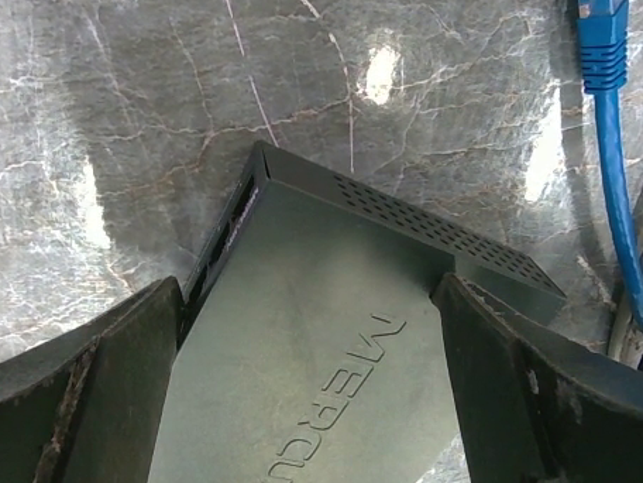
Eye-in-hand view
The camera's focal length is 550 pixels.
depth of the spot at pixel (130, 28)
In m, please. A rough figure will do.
0.13 metres
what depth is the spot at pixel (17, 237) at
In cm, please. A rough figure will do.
15 centimetres
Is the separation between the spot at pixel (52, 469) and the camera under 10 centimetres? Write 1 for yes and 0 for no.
1
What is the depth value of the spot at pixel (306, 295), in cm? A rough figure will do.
15 centimetres
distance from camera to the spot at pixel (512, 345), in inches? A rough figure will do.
4 inches
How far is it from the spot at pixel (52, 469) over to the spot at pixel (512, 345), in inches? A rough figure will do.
3 inches
